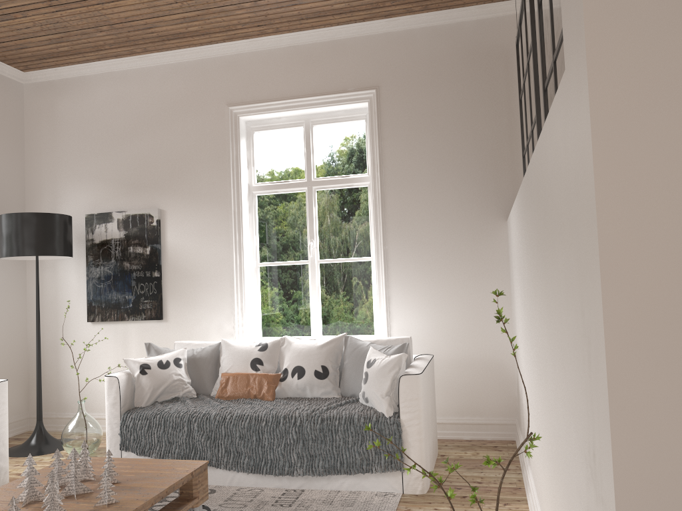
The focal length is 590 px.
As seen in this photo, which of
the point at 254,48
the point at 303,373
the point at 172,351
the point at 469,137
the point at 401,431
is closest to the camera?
the point at 401,431

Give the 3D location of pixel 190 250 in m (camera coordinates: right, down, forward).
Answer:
(-1.22, -0.04, 4.77)

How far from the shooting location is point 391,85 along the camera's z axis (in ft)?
14.5

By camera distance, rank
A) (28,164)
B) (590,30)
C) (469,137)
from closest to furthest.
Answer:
(590,30) → (469,137) → (28,164)

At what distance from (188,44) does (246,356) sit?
8.38 feet

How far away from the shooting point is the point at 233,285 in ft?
15.3

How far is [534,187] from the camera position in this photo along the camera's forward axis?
1957 mm

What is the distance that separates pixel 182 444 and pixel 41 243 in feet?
6.41

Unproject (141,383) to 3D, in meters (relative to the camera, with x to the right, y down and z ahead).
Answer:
(-1.25, 0.80, 3.70)

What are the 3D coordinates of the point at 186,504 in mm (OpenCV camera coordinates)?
(-700, 1124, 2669)

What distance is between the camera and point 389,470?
10.3 ft

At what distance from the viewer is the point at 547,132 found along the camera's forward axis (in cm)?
152

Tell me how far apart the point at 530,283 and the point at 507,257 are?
6.18 feet

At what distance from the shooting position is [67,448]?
4.12 m

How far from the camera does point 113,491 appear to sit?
2.35 m

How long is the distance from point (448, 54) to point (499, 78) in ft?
1.36

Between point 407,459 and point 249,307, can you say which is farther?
point 249,307

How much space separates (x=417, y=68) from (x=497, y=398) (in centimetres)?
247

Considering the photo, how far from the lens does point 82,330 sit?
498 cm

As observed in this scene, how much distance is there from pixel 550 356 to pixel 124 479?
6.39 ft

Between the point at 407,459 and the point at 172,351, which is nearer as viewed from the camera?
the point at 407,459

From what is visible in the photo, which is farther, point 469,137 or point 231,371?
point 469,137

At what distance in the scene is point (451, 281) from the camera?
168 inches
